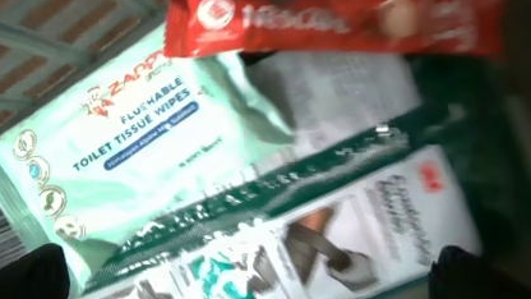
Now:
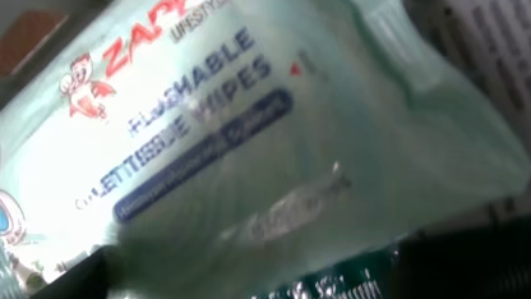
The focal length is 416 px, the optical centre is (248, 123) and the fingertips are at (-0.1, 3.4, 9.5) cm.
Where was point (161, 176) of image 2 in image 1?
[135, 143]
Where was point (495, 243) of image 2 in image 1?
[288, 172]
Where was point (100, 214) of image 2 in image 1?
[95, 167]
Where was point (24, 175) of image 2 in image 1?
[53, 148]
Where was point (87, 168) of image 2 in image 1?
[92, 141]
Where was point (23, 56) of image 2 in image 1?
[47, 87]
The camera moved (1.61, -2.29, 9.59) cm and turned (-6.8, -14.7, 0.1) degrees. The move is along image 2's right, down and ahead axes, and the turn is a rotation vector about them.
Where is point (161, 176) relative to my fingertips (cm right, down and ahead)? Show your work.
Same point in image 1: (135, 143)
Lens distortion: small
Without the rotation = (135, 143) rotated by (6.8, 14.7, -0.1) degrees = (244, 94)
Parallax in x = 244 - 161 = 83 px
Pixels from centre = 244 - 248 = -4 px
Depth = (focal length · move right - pixels from centre · move ahead) / parallax = (416 · 1.61 - (-4) · 9.59) / 83 = (669.76 - (-38.36)) / 83 = 708.12 / 83 = 8.5 cm
Right of the camera = (x - centre x) · depth / focal length = (161 - 248) · 8.5 / 416 = -1.8 cm
Down from the camera = (y - centre y) · depth / focal length = (176 - 123) · 8.5 / 416 = 1.1 cm
From the fingertips = (right, down, depth) - fingertips = (-1.8, 1.1, 8.5) - (-0.1, 3.4, 9.5) = (-1.7, -2.3, -1.0) cm
Between the fingers? no
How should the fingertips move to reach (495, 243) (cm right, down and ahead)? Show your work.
Same point in image 1: (288, 172)
Lens distortion: small
Without the rotation = (288, 172) rotated by (6.8, 14.7, -0.1) degrees = (400, 123)
Parallax in y = 123 - 243 = -120 px
Pixels from centre = 123 - 123 = 0 px
Depth = (focal length · move down - pixels from centre · move ahead) / parallax = (416 · (-2.29) - 0 · 9.59) / (-120) = (-952.64 - 0) / (-120) = -952.64 / (-120) = 7.9 cm
Right of the camera = (x - centre x) · depth / focal length = (495 - 248) · 7.9 / 416 = 4.7 cm
Down from the camera = (y - centre y) · depth / focal length = (243 - 123) · 7.9 / 416 = 2.3 cm
From the fingertips = (right, down, depth) - fingertips = (4.7, 2.3, 7.9) - (-0.1, 3.4, 9.5) = (4.8, -1.1, -1.6) cm
Between the fingers? maybe
